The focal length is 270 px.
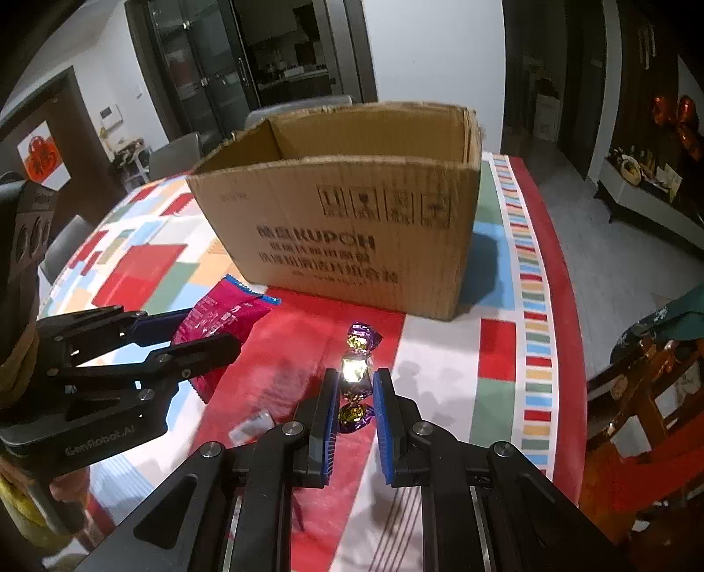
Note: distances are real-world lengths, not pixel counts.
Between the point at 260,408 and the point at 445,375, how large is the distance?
6.22 inches

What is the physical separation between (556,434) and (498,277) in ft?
0.550

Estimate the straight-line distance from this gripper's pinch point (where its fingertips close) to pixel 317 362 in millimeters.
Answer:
110

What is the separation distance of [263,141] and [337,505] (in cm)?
36.6

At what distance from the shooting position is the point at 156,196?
63.9 centimetres

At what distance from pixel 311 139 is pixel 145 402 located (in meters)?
0.302

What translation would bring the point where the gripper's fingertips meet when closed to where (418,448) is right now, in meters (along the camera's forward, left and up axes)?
(-0.058, -0.017, -0.007)

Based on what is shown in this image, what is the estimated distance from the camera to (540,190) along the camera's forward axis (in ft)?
5.041

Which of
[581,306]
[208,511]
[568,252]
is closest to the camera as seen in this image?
[208,511]

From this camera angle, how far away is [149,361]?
0.311ft

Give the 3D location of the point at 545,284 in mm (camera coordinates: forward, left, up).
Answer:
(239, -203, 20)

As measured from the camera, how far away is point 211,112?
129.0 centimetres

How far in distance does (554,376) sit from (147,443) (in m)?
0.403

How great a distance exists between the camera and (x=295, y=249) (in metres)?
0.218

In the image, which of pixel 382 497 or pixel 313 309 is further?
pixel 313 309

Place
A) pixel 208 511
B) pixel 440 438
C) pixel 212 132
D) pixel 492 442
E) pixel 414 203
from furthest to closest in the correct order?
1. pixel 212 132
2. pixel 492 442
3. pixel 414 203
4. pixel 440 438
5. pixel 208 511

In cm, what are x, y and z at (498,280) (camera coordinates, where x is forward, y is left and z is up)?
(25.4, -14.8, 2.4)

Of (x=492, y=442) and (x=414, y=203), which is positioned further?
(x=492, y=442)

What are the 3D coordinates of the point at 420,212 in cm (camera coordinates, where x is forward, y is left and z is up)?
(14.8, -3.7, 5.2)

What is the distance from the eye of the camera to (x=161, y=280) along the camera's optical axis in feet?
1.140

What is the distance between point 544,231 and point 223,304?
0.367 metres

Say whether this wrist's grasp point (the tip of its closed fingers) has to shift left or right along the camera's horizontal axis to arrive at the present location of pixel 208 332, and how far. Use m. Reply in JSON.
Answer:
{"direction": "left", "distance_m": 0.082}

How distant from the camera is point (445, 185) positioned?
0.420 feet

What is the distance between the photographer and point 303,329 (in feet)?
0.837

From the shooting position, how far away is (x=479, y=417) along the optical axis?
7.12 inches

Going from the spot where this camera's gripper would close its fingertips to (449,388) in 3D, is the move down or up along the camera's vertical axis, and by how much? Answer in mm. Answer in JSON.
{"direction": "down", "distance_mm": 32}

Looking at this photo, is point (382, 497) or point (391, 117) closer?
point (382, 497)
